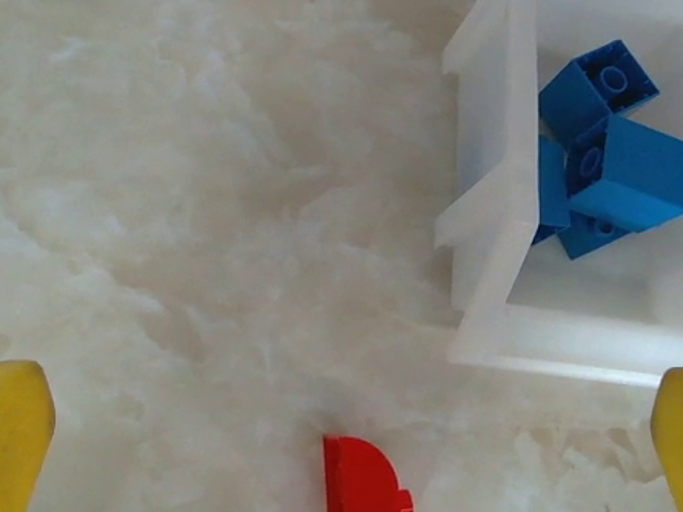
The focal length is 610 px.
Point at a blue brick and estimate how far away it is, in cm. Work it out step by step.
Location: (629, 170)
Edges: (615, 224), (648, 129)
Apparent span = √((648 − 615)² + (224 − 129)²) = 101 px
Actual span ≈ 4.2 cm
Depth = focal length × actual span ÷ apparent span = 610 × 4.2 ÷ 101 = 25.4 cm
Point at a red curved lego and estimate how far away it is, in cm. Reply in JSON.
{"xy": [369, 508], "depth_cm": 19.8}
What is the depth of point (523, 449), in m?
0.246
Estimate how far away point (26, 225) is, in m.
0.237
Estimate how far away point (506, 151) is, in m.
0.208
